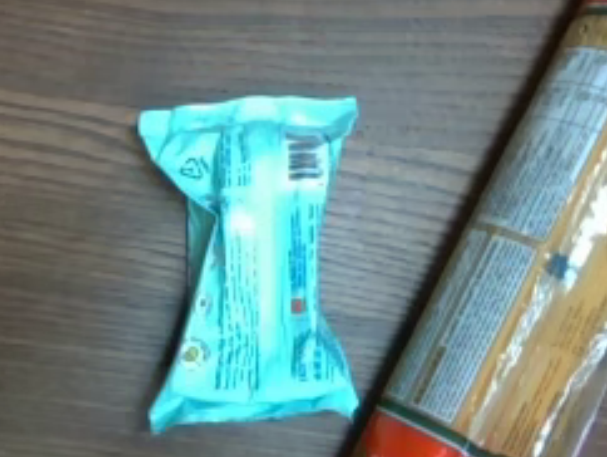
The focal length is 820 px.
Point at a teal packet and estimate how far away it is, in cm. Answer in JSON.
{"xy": [249, 151], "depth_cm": 30.3}
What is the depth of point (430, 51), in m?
0.343
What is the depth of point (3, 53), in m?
0.323
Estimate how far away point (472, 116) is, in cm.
34.6
